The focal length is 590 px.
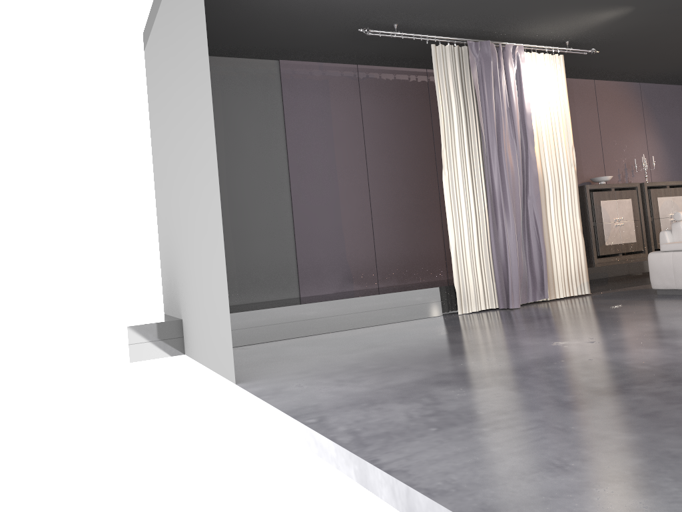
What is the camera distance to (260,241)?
645 cm

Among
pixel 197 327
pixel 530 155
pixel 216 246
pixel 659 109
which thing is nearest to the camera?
pixel 216 246

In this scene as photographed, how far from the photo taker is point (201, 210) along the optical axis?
13.4ft

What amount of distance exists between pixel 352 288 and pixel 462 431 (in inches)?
182

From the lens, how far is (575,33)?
6757mm

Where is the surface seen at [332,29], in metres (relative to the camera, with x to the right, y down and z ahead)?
(-0.09, -1.99, 5.97)

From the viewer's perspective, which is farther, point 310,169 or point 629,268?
point 629,268

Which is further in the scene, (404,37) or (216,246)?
(404,37)

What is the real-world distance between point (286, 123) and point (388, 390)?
427 cm

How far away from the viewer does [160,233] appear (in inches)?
229

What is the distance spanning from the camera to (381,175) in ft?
23.5

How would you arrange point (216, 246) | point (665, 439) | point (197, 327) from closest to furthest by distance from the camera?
point (665, 439), point (216, 246), point (197, 327)

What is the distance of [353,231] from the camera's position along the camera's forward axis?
6.93 meters

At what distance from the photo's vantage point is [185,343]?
4.97 m

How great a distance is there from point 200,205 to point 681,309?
13.3 feet

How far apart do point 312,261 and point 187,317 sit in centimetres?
210

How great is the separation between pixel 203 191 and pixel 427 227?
3.93 meters

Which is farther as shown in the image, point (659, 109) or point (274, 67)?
point (659, 109)

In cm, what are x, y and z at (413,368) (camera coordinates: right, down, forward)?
(43, 85, 353)

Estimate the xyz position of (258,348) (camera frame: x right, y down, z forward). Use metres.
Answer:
(-0.70, 1.03, 5.00)

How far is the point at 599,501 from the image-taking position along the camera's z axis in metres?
1.55

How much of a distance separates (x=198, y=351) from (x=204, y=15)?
7.94 ft

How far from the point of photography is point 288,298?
6.53m
